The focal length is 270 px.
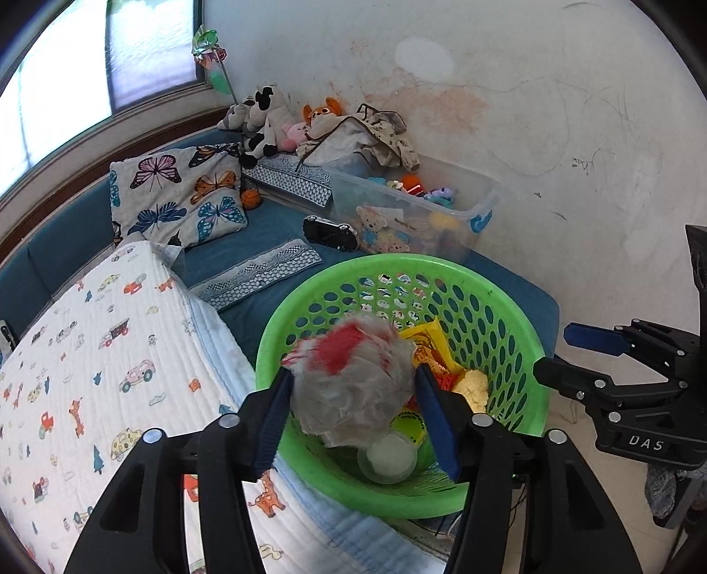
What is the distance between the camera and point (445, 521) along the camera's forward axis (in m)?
0.341

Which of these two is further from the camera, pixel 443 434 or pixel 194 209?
pixel 194 209

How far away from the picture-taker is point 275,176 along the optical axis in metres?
0.970

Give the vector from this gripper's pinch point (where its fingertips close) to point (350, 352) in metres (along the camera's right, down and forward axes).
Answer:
(-0.001, -0.013, -0.018)

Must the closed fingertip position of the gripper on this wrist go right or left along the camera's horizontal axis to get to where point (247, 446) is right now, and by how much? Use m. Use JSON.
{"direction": "left", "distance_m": 0.031}

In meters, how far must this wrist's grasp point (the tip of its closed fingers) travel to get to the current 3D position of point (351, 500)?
0.097

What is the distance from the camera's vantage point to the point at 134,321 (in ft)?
0.820

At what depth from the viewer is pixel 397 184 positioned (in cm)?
75.3

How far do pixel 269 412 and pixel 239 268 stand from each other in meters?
0.773

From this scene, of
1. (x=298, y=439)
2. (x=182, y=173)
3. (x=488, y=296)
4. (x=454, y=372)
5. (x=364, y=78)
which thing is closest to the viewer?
(x=298, y=439)

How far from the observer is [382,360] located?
0.369 ft

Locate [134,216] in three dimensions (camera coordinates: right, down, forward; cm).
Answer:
(-82.1, -31.7, 74.2)

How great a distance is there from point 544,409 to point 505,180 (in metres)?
0.685

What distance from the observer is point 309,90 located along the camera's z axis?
2.832 feet

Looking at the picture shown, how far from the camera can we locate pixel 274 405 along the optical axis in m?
0.089

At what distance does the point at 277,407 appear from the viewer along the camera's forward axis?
0.091 meters

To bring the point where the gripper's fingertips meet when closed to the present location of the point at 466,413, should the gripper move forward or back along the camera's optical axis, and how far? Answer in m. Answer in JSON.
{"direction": "back", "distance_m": 0.049}

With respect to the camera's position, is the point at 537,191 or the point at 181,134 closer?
the point at 537,191

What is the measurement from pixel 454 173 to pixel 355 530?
2.807ft

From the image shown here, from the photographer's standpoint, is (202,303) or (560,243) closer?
(202,303)

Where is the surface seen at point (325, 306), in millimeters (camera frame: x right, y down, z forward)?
(-30, 7, 302)

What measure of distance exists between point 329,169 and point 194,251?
566 millimetres

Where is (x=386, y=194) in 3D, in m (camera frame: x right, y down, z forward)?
(0.080, -0.252, 0.605)

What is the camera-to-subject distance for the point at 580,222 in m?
0.529

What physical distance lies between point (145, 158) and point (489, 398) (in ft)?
4.116

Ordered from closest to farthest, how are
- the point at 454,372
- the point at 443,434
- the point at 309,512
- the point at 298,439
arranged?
the point at 443,434, the point at 309,512, the point at 298,439, the point at 454,372

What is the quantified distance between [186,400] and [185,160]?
104.9 centimetres
